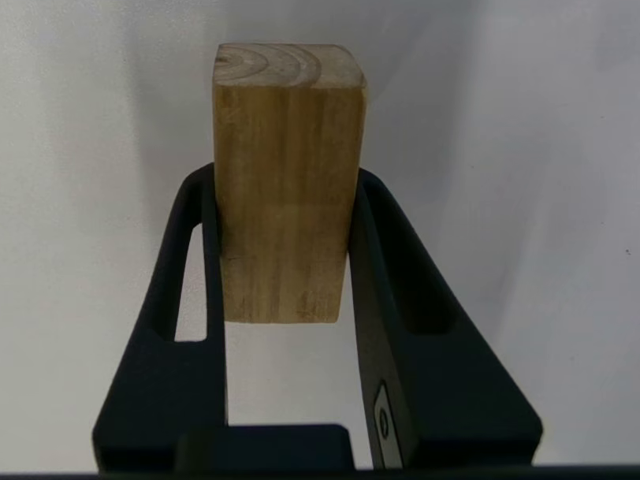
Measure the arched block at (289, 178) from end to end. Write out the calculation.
Actual size ≈ 6.4 cm
Endpoints: (289, 44), (289, 323)
Apparent size = 323 − 44 = 279 px
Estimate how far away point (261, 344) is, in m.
0.175
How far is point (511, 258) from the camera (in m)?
0.158
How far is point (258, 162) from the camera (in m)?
0.100
